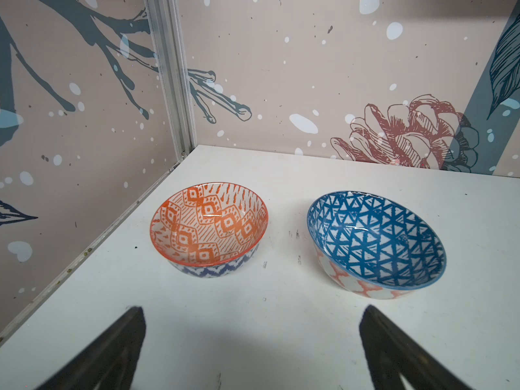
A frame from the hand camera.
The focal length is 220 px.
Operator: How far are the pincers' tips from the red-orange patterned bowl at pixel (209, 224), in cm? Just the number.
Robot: 18.4
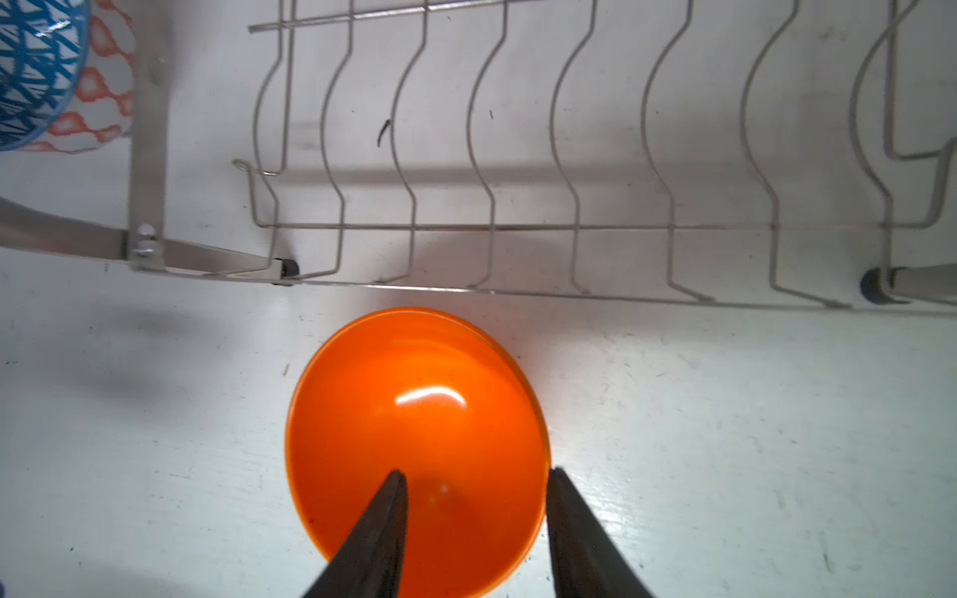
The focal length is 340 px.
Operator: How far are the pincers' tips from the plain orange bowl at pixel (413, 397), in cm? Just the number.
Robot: 8.5
